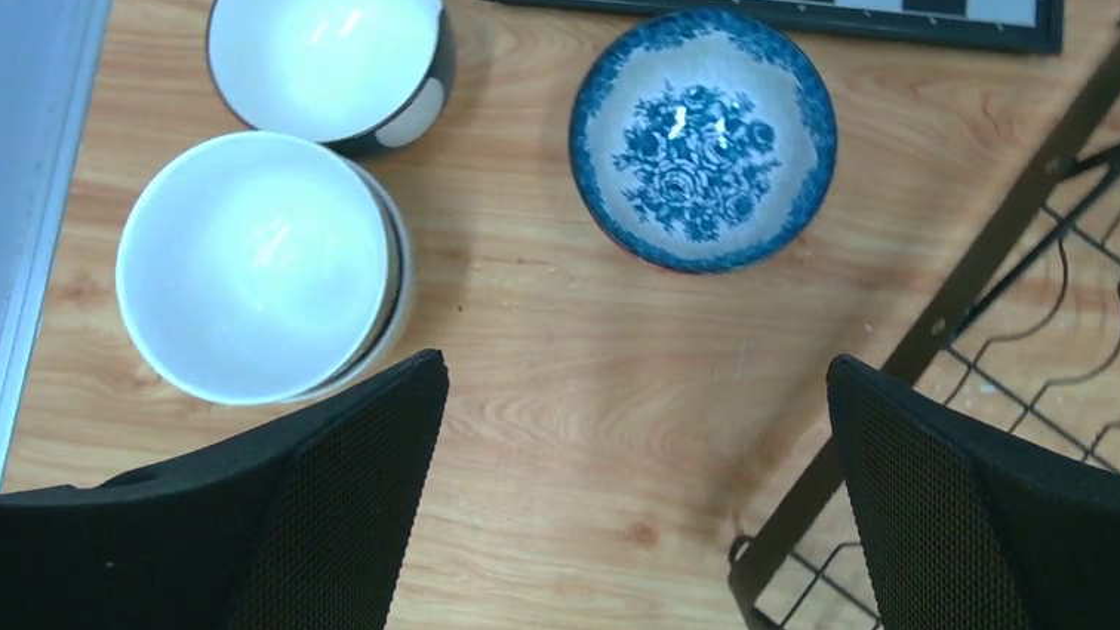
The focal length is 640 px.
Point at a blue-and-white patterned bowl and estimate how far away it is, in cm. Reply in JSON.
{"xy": [704, 138], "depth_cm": 33.1}
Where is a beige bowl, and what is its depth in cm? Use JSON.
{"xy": [257, 264], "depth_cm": 30.9}
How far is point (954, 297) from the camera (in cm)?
29.1
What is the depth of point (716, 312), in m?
0.346
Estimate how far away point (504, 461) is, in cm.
33.9
